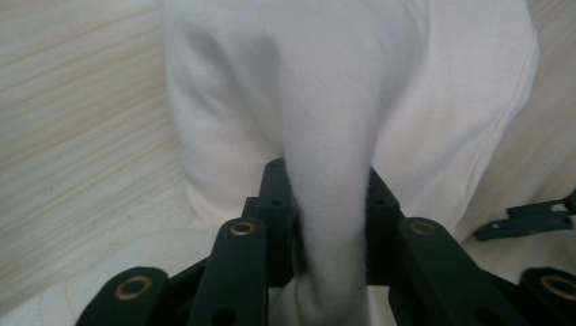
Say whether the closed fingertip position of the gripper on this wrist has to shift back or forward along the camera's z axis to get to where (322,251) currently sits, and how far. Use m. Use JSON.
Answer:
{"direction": "back", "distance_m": 0.036}

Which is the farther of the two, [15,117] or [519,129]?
[519,129]

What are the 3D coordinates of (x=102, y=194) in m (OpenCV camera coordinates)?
(-0.090, 0.015, 0.142)

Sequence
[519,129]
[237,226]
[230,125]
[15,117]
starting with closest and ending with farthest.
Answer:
1. [237,226]
2. [230,125]
3. [15,117]
4. [519,129]

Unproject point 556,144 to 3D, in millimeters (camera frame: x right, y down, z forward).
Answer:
(184, -13, 201)

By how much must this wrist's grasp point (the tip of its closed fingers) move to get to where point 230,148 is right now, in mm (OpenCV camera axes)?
(-34, -13, 9)

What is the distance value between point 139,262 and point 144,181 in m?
0.046

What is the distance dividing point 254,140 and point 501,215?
0.160 meters

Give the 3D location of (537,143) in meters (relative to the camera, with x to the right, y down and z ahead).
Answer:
(0.169, -0.014, 0.199)

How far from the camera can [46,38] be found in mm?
161

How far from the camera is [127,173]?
14.7 centimetres

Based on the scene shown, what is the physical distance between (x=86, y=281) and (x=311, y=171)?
0.097 m

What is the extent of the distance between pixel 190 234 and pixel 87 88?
10.0cm

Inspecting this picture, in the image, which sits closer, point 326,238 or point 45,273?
point 326,238

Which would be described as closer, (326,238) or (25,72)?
(326,238)

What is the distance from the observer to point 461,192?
0.464 feet

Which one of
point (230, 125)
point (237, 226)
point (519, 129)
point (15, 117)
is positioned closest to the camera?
point (237, 226)

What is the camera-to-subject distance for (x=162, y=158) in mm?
152

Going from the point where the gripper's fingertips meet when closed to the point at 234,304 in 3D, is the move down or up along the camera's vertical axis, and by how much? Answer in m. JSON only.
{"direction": "down", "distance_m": 0.017}

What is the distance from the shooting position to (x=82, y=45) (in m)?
0.164

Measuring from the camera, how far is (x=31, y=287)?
0.414 feet

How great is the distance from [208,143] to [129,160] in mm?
53

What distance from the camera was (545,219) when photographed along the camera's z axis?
0.140 m

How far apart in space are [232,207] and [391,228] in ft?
0.233

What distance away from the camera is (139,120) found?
0.513ft

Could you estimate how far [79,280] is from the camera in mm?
112

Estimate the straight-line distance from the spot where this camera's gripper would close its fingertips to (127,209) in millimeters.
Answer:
93
